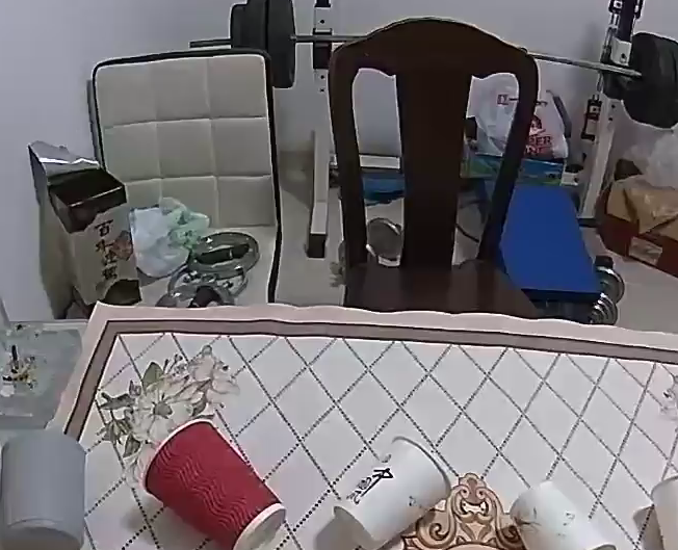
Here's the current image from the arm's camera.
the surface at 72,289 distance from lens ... 1269 mm.
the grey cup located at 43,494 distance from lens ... 490 mm.
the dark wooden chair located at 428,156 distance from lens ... 1321 mm.
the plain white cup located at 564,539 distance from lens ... 483 mm.
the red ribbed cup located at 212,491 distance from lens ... 506 mm.
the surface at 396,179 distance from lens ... 2388 mm.
